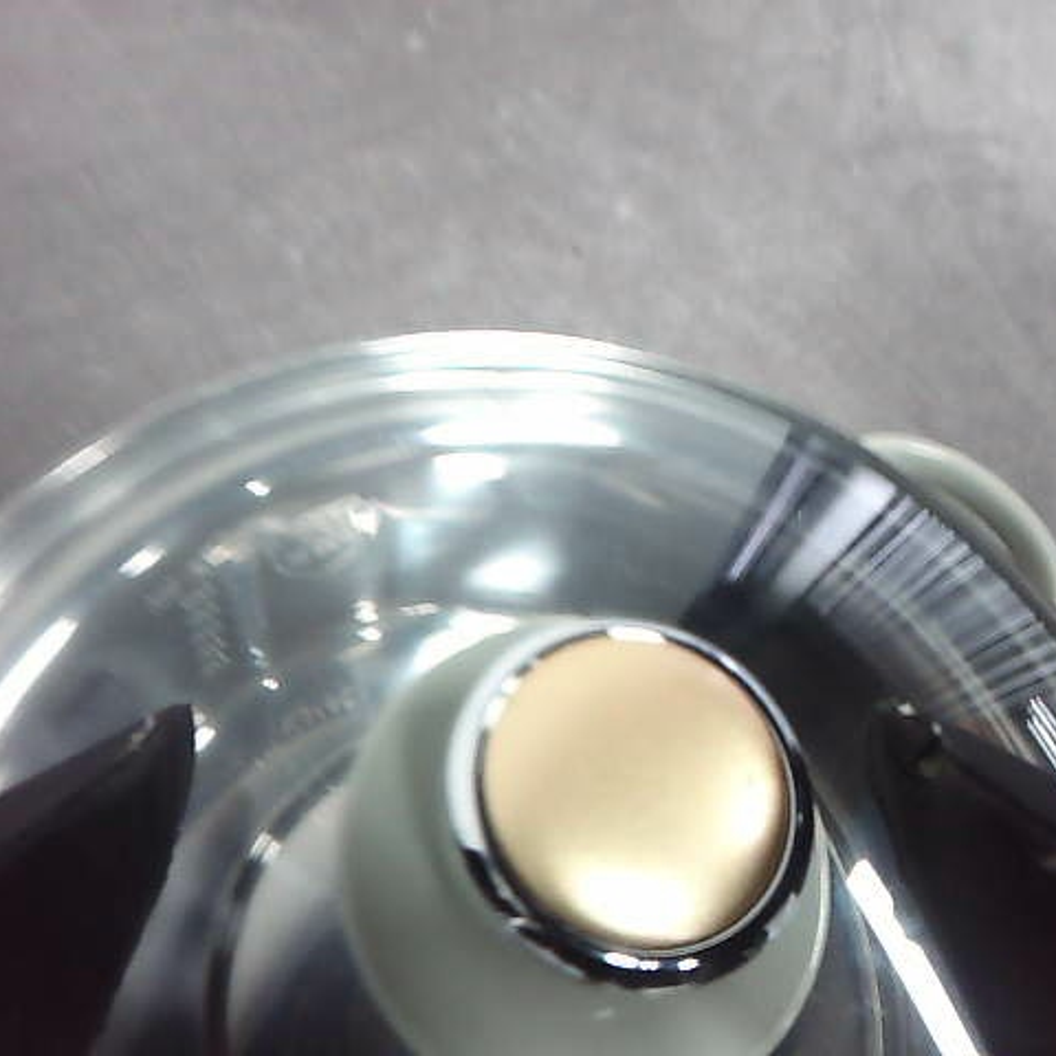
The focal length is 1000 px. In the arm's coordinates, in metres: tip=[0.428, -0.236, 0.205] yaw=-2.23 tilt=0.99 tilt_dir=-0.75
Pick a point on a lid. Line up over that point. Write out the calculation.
Lid: at (282, 548)
Where the gripper would land: (534, 731)
Offset right in the image ≈ -0.047 m
Offset up in the image ≈ 0.065 m
Image right, in the arm's axes = (cos(yaw), sin(yaw)) = (cos(-2.23), sin(-2.23)) = (-0.612, -0.790)
Image up, in the arm's axes = (-sin(yaw), cos(yaw)) = (0.790, -0.612)
Move = offset right × image right + offset up × image up = -0.047 × (-0.612, -0.790) + 0.065 × (0.790, -0.612) = (0.080, -0.003) m
Target = tip + move = (0.428, -0.236) + (0.080, -0.003) = (0.508, -0.239) m
Distance to move = √(0.080² + (-0.003)²) = 0.080 m
Lined up to begin with (within 0.02 m)? 0.080 ≥ 0.02, so no
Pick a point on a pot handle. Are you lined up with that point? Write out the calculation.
Pot handle: at (971, 489)
Where the gripper would land: (534, 731)
Offset right in the image ≈ 0.123 m
Offset up in the image ≈ 0.103 m
Image right, in the arm's axes = (cos(yaw), sin(yaw)) = (cos(-2.23), sin(-2.23)) = (-0.612, -0.790)
Image up, in the arm's axes = (-sin(yaw), cos(yaw)) = (0.790, -0.612)
Move = offset right × image right + offset up × image up = 0.123 × (-0.612, -0.790) + 0.103 × (0.790, -0.612) = (0.006, -0.160) m
Target = tip + move = (0.428, -0.236) + (0.006, -0.160) = (0.434, -0.396) m
Distance to move = √(0.006² + (-0.160)²) = 0.160 m
Lined up (within 0.02 m)? 0.160 ≥ 0.02, so no
